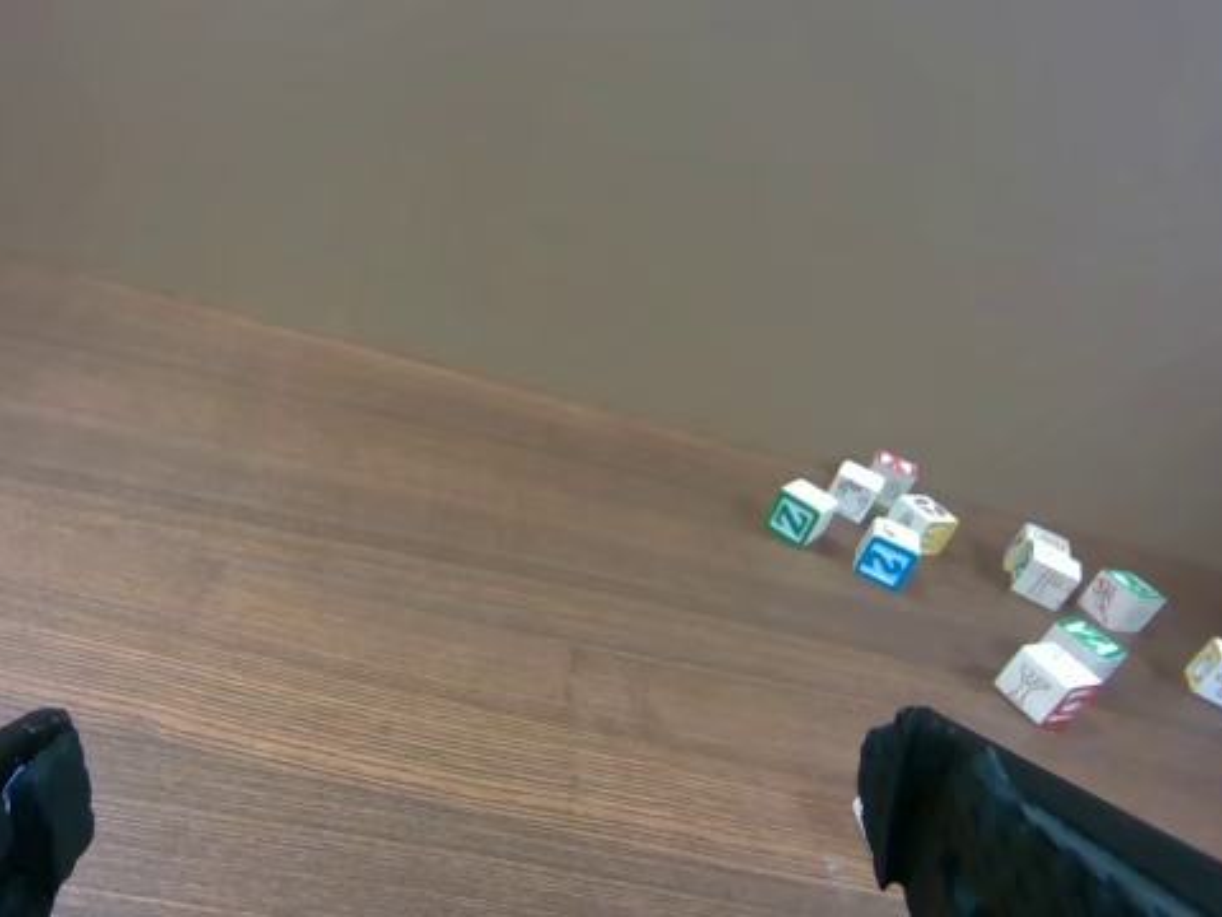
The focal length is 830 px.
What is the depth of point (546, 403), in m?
0.626
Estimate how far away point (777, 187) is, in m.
0.561
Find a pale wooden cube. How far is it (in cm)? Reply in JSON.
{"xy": [1050, 686], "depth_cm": 43.1}
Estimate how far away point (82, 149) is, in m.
0.567
